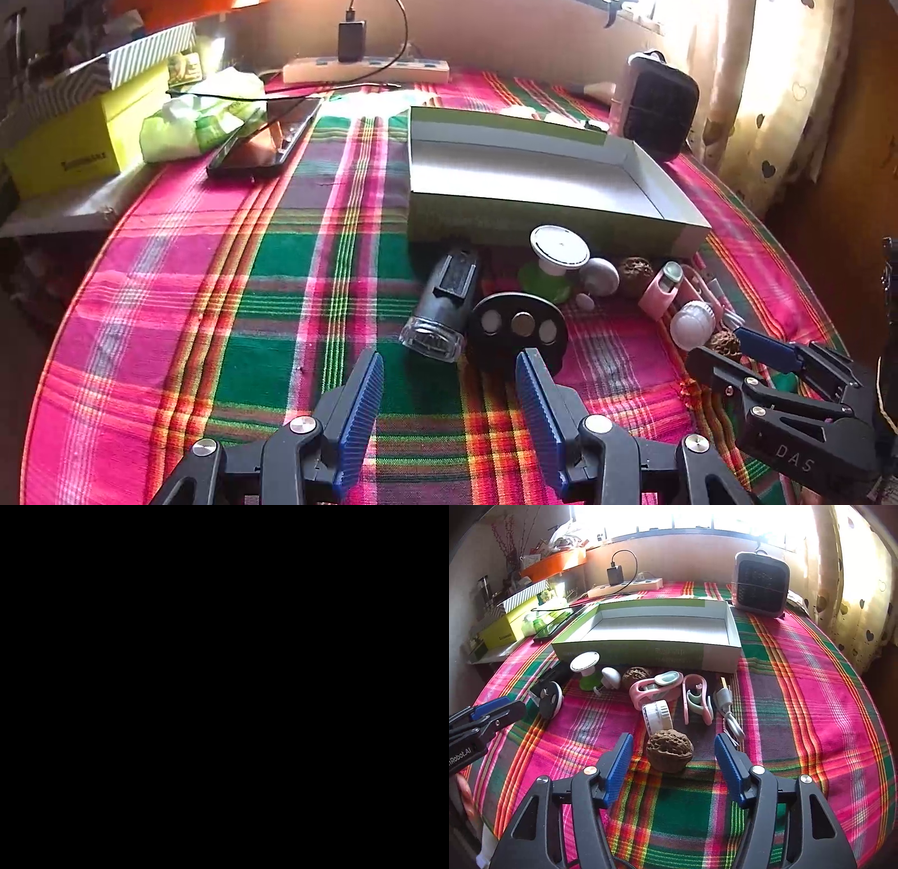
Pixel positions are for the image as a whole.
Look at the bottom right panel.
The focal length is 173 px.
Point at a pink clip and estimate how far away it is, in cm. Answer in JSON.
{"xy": [651, 687], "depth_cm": 15.0}
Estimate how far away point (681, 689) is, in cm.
15.5
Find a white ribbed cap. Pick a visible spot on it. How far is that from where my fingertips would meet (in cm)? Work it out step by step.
Where the fingertips would meet: pixel (674, 740), depth ≈ 12.9 cm
White ribbed cap: pixel (656, 715), depth ≈ 12.3 cm
Forward = object depth - fingertip depth = 12.3 - 12.9 = -0.6 cm
Right of the fingertips ≈ -1.2 cm
Down from the fingertips ≈ -2.0 cm
Straight-line distance = sqrt(forward^2 + right^2 + down^2) = sqrt((-0.6)^2 + (-1.2)^2 + (-2.0)^2) = 2.4 cm
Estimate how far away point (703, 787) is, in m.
0.11
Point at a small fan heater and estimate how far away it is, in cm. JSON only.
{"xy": [761, 586], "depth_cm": 25.0}
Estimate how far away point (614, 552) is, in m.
0.49
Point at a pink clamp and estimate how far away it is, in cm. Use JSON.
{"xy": [697, 697], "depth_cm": 14.6}
